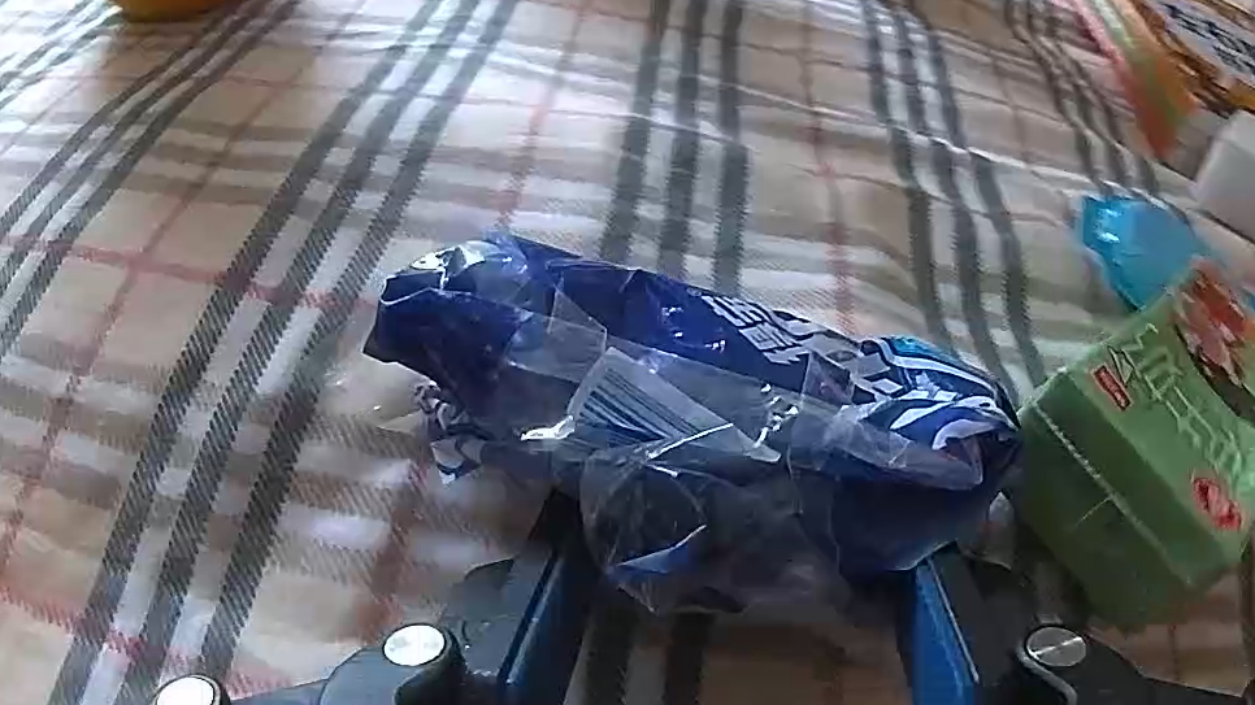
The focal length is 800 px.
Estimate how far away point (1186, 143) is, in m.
0.275
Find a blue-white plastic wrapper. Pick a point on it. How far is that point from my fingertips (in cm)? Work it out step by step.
Where the fingertips would meet: at (731, 503), depth ≈ 13.1 cm
Blue-white plastic wrapper: at (739, 451), depth ≈ 9.7 cm
Forward = object depth − fingertip depth = 9.7 − 13.1 = -3.4 cm
Right of the fingertips ≈ 0.1 cm
Down from the fingertips ≈ -1.6 cm
Straight-line distance = √(forward² + right² + down²) = √((-3.4)² + 0.1² + (-1.6)²) = 3.8 cm
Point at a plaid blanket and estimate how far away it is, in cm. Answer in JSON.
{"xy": [68, 434], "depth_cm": 11.5}
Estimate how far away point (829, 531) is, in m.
0.096
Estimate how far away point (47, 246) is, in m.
0.139
